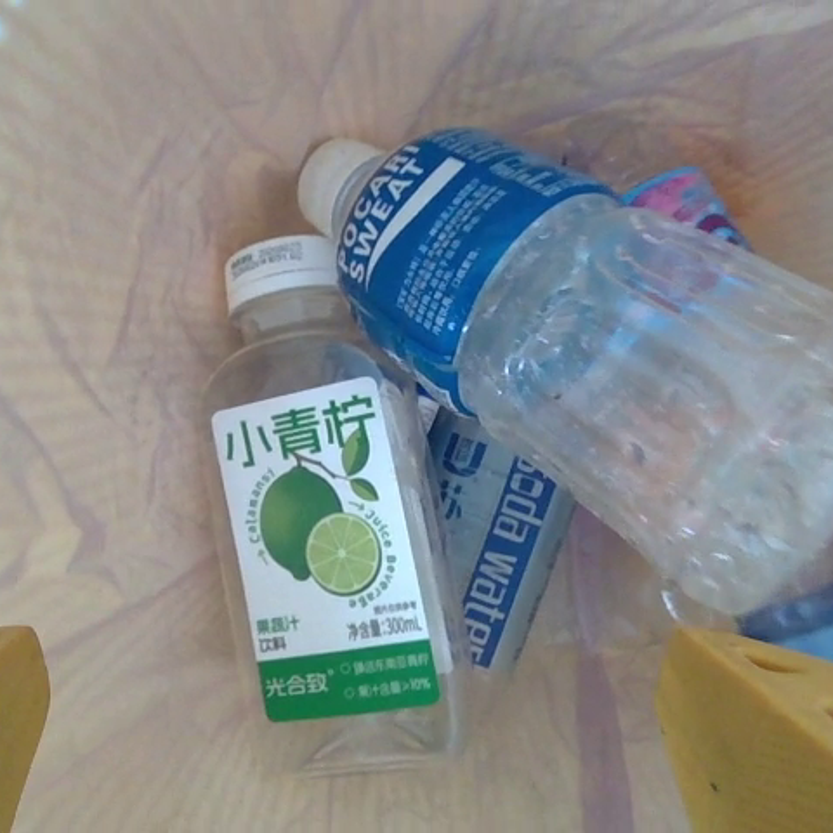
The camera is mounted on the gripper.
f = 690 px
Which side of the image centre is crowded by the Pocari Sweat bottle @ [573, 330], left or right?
right
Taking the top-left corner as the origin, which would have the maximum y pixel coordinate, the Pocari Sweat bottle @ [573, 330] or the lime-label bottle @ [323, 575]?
the lime-label bottle
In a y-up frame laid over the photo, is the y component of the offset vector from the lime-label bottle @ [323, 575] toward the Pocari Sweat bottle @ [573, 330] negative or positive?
positive
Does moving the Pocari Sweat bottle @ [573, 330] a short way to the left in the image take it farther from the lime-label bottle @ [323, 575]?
no
